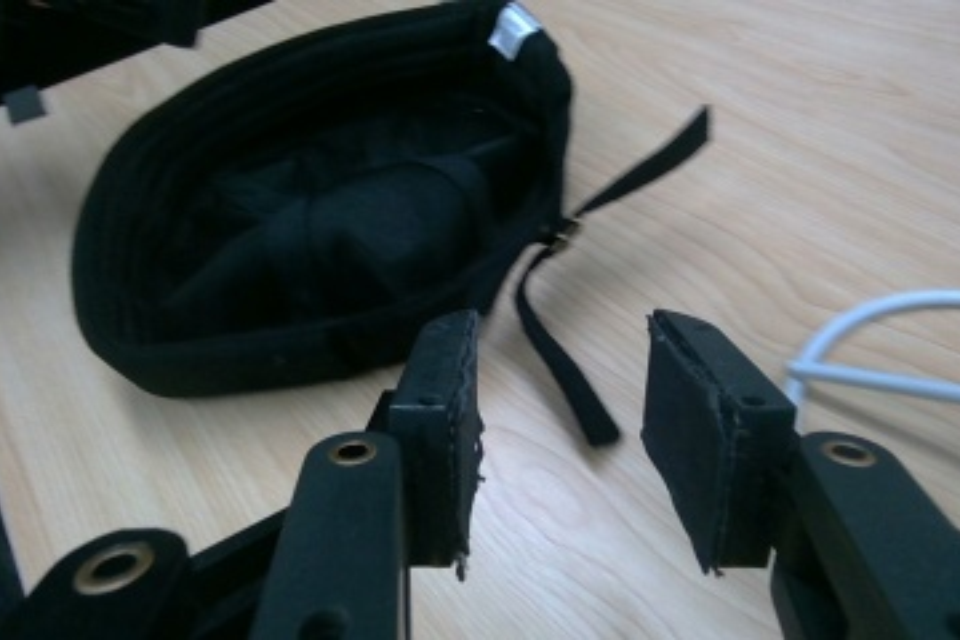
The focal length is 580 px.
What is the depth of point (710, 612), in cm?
14.8
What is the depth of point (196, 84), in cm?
26.6
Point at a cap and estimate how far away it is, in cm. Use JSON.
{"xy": [310, 228], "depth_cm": 20.1}
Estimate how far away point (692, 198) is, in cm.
25.3
